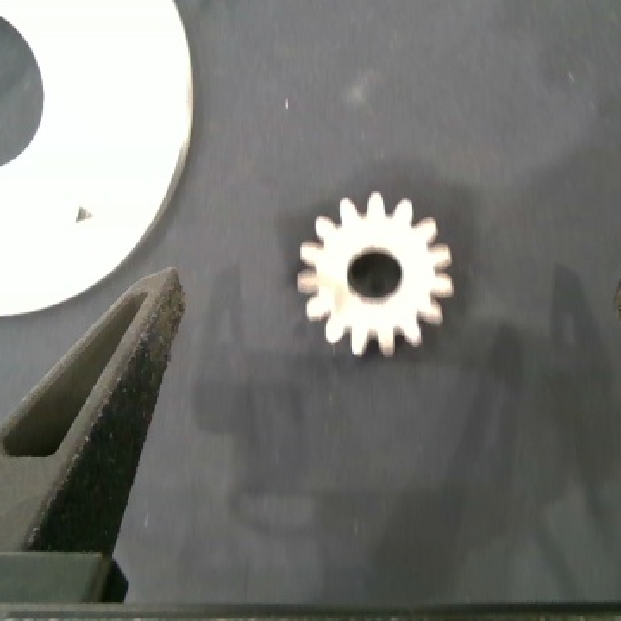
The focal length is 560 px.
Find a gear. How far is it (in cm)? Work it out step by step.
Pixel: (376, 242)
Edges: (376, 194), (376, 337)
Span in pixels = 337 - 194 = 143 px
True span: about 4.0 cm
Distance = focal length * true span / span in pixels = 560 * 4.0 / 143 = 15.7 cm
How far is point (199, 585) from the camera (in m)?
0.200
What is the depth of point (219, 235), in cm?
18.1
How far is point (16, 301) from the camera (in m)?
0.182
